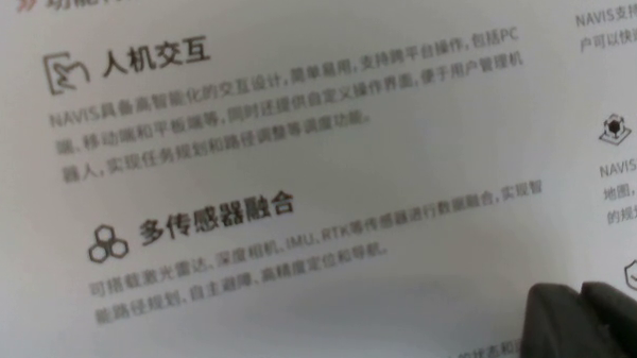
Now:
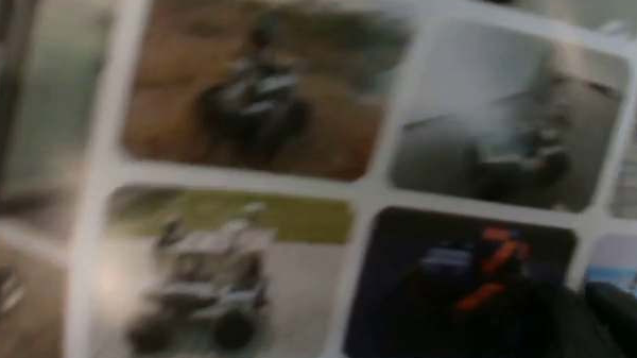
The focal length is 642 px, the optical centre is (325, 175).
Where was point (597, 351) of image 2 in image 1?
on the gripper
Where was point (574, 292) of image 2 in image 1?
on the gripper
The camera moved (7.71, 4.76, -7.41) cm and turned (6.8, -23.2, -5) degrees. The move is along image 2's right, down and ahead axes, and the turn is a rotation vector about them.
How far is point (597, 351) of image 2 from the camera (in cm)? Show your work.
Same point in image 1: it moves with the camera, so can't triangulate
Depth by eye ~ 8.6 cm
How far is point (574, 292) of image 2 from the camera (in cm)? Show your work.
Same point in image 1: it moves with the camera, so can't triangulate
Depth by eye ~ 10.9 cm
